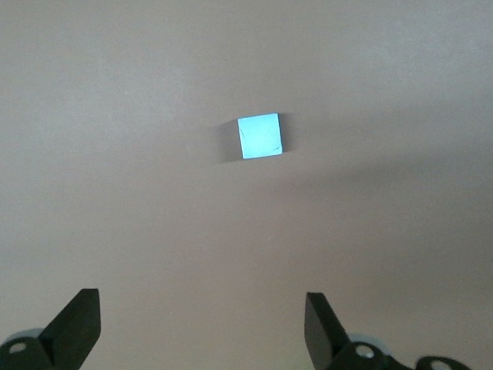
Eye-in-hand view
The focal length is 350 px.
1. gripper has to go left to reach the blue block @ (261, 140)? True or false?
false
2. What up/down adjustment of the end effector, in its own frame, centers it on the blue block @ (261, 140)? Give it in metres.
0.090 m up
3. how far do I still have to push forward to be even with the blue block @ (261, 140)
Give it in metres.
approx. 0.405 m
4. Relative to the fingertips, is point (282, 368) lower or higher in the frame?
lower
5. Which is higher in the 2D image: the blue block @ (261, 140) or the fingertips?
the blue block @ (261, 140)
